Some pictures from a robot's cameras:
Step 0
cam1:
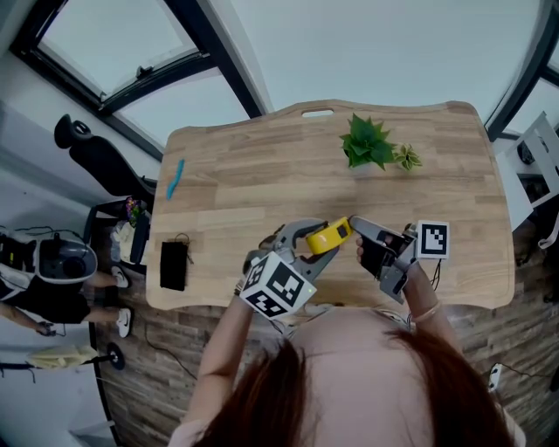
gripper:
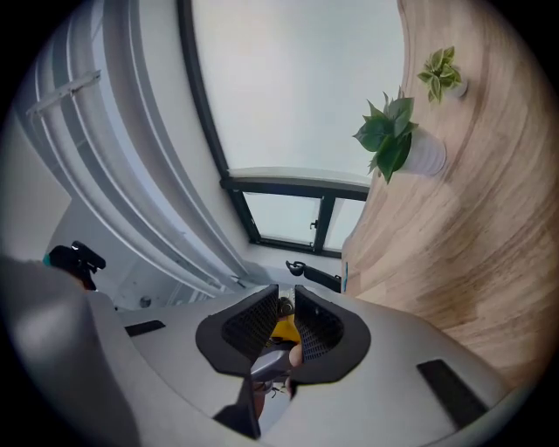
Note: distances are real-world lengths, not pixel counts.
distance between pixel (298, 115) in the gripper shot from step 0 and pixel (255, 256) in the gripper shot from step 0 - 1476 mm.
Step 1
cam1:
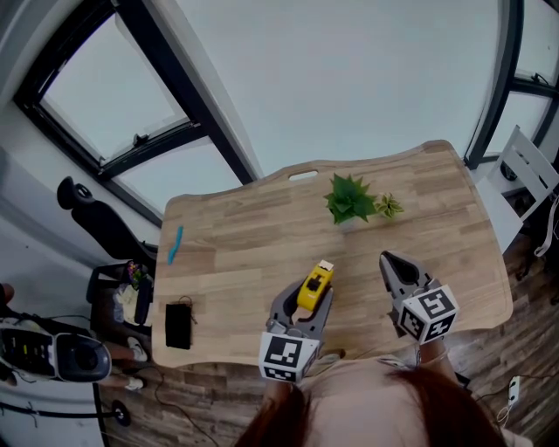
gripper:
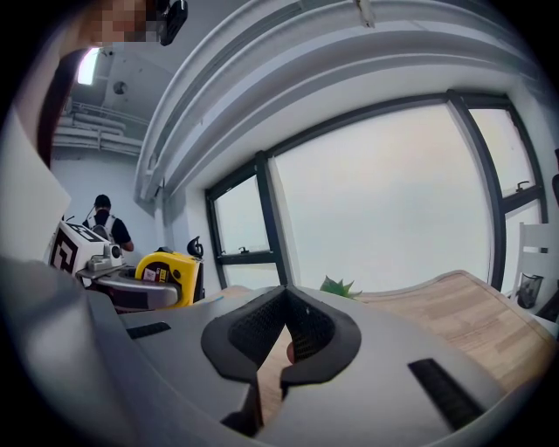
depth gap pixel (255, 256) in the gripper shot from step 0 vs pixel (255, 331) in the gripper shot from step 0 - 1501 mm.
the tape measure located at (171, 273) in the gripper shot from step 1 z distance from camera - 131 mm.
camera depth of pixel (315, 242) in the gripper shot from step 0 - 1414 mm.
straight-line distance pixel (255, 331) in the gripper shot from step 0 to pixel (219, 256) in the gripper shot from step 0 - 1630 mm.
